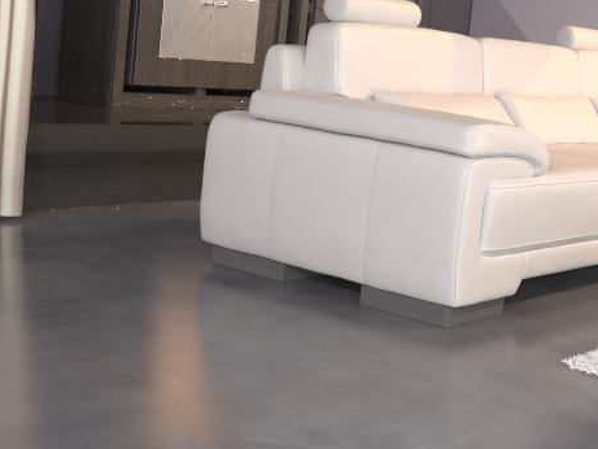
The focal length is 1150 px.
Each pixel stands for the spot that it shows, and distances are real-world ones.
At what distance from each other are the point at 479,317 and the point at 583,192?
0.52 m

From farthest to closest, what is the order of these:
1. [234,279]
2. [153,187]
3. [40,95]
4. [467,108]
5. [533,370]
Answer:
[40,95], [153,187], [467,108], [234,279], [533,370]

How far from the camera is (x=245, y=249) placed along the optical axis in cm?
336

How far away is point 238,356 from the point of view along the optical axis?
2.54m

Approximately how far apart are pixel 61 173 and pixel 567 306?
187 cm

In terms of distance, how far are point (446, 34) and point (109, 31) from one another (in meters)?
1.77

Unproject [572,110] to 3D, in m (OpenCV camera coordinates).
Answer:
(1.04, -0.43, 4.30)

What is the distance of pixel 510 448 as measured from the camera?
2100mm

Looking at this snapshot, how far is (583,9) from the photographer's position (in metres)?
7.14

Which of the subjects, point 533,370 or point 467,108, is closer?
point 533,370

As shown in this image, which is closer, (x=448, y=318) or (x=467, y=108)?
(x=448, y=318)

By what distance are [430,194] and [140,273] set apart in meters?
0.87

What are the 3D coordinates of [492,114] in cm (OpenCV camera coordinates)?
(65, -37, 381)

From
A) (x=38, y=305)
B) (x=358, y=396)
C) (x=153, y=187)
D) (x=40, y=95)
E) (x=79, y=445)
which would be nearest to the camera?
(x=79, y=445)

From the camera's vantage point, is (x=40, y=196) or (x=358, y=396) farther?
(x=40, y=196)

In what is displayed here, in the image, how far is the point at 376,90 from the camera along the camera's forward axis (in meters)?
3.54

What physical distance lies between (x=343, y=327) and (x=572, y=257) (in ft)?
2.82

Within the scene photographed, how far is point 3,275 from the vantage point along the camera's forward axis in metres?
3.08

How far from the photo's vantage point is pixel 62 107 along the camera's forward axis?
4806mm

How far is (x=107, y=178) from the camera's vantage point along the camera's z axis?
431cm

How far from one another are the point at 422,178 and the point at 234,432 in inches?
41.9

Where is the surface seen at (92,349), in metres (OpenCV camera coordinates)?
(-0.43, 0.26, 2.49)

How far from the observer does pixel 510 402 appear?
2368 millimetres
